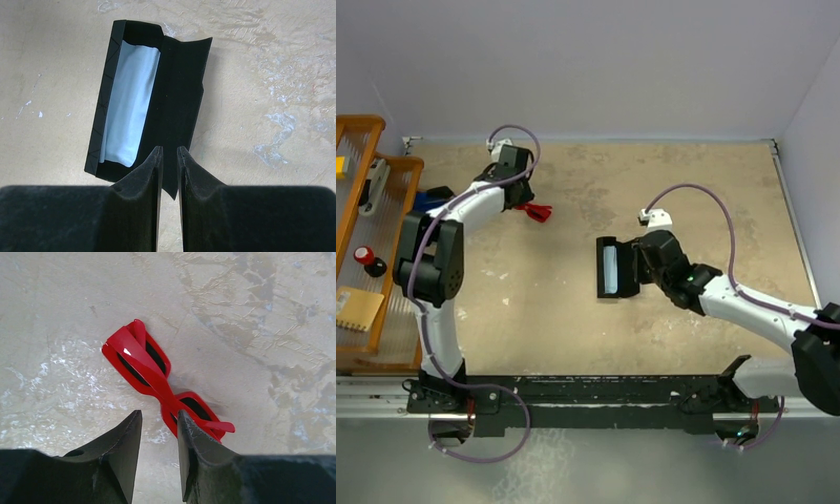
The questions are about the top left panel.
Operator: lateral delta fingertips to the black case @ [178, 89]
Report lengths in m.
Robot: Right by 0.009 m.
Operator: what sideways move puts the gripper in line with the light blue cloth @ [129, 104] (m)?
Robot: Left by 0.046 m.
Operator: By how much should the gripper move forward to bring its tips level with the light blue cloth @ [129, 104] (m)?
Robot: ~0.084 m.
